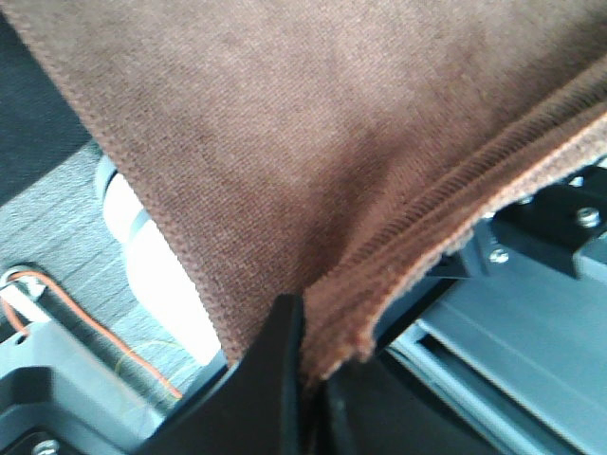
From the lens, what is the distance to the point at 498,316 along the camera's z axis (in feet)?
1.18

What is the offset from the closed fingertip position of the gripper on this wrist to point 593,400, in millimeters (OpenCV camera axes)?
(181, 89, 172)

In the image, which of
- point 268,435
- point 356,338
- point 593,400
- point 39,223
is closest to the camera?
point 268,435

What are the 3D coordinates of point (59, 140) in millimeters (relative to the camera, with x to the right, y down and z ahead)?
(-106, -29, 206)

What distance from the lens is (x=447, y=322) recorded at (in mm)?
379

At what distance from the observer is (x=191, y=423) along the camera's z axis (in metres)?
0.07

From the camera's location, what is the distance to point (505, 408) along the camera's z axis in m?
0.33

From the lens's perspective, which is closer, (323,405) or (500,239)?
(323,405)

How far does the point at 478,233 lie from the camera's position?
11.46 inches

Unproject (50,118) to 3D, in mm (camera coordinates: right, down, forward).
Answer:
(-106, -38, 200)

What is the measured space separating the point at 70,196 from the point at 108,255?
144 mm

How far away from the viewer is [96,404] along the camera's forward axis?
23.7cm

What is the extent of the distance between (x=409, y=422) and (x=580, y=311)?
0.33 meters

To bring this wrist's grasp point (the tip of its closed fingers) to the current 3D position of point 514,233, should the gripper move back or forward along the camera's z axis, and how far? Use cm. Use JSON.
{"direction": "forward", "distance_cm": 15.9}

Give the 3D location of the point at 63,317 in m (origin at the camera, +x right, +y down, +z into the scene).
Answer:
(-0.490, 0.227, 0.971)

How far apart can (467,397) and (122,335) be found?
2.870 ft

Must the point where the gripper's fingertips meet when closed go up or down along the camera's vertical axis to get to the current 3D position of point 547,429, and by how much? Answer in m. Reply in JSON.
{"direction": "down", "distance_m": 0.112}

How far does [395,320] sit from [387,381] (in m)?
0.32

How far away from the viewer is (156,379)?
3.670 ft

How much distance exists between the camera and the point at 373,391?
0.247 feet

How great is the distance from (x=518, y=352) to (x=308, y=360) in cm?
30.1

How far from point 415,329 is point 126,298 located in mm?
792

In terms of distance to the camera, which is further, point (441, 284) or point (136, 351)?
point (136, 351)

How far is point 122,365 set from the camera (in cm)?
106.8

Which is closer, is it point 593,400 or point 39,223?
point 593,400

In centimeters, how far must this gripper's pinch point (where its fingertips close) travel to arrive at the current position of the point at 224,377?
18.2

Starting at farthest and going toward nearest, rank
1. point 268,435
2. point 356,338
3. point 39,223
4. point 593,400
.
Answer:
point 39,223 → point 593,400 → point 356,338 → point 268,435
